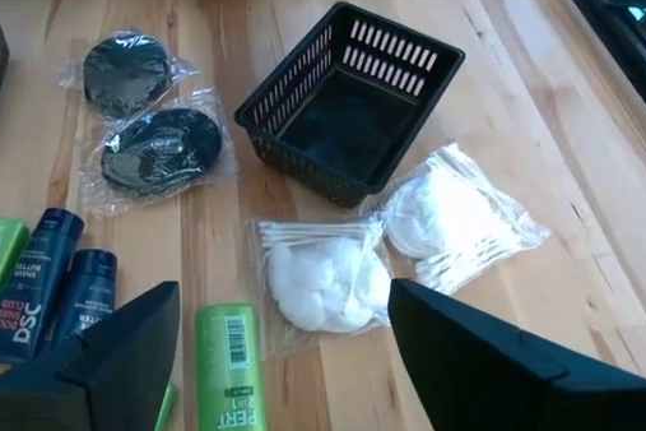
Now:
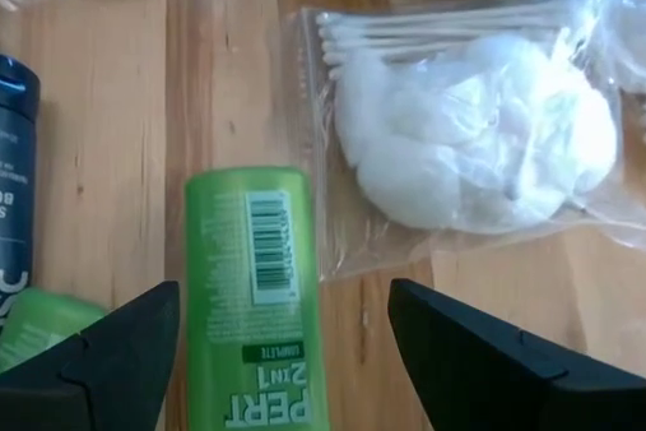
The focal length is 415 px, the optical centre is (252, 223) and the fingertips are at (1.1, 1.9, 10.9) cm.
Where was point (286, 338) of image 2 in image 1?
[244, 385]
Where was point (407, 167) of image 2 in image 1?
[300, 301]
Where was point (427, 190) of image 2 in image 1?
[309, 312]
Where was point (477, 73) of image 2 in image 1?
[328, 257]
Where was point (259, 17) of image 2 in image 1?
[230, 221]
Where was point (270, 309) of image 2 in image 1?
[237, 372]
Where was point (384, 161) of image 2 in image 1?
[290, 298]
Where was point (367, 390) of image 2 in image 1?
[289, 417]
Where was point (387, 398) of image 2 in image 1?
[299, 421]
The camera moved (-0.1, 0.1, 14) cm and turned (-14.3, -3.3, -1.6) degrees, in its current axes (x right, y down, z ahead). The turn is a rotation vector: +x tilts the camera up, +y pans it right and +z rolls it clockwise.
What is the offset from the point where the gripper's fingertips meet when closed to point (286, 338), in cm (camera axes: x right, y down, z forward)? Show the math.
In image 1: (244, 385)
Lens distortion: small
Without the rotation = (244, 385) rotated by (14.3, 3.3, 1.6) degrees = (265, 274)
Parallax in y = 274 - 338 = -64 px
Pixels from centre = 274 - 223 = 51 px
Depth = (focal length * move down - pixels from centre * move ahead) / parallax = (415 * 0.1 - 51 * 14) / (-64) = (41.5 - 714) / (-64) = -672.5 / (-64) = 10.5 cm
Right of the camera = (x - centre x) * depth / focal length = (286 - 252) * 10.5 / 415 = 0.9 cm
Down from the camera = (y - centre y) * depth / focal length = (338 - 223) * 10.5 / 415 = 2.9 cm
From the fingertips = (right, down, depth) - fingertips = (0.9, 2.9, 10.5) - (1.1, 1.9, 10.9) = (-0.2, 1.0, -0.4) cm
Would closing now pinch that exact spot? yes
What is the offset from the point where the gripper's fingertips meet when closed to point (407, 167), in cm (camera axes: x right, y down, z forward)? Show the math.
In image 1: (300, 301)
Lens distortion: small
Without the rotation = (300, 301) rotated by (14.3, 3.3, 1.6) degrees = (323, 198)
Parallax in x = 323 - 407 = -84 px
Pixels from centre = 323 - 252 = 71 px
Depth = (focal length * move right - pixels from centre * move ahead) / parallax = (415 * (-0.1) - 71 * 14) / (-84) = (-41.5 - 994) / (-84) = -1035.5 / (-84) = 12.3 cm
Right of the camera = (x - centre x) * depth / focal length = (407 - 252) * 12.3 / 415 = 4.6 cm
Down from the camera = (y - centre y) * depth / focal length = (167 - 223) * 12.3 / 415 = -1.7 cm
From the fingertips = (right, down, depth) - fingertips = (4.6, -1.7, 12.3) - (1.1, 1.9, 10.9) = (3.5, -3.6, 1.4) cm
Would closing now pinch that exact spot? no
